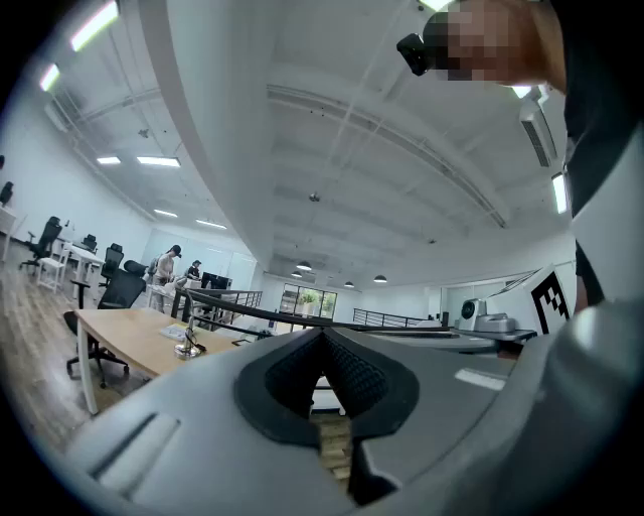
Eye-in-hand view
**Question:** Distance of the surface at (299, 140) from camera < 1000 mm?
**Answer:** No.

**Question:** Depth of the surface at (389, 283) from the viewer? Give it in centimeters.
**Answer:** 624.9 cm.

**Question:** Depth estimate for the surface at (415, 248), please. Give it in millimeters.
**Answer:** 5352 mm.

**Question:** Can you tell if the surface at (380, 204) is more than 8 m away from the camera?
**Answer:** No.

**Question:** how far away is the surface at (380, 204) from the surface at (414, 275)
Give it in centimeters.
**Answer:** 372.3 cm.

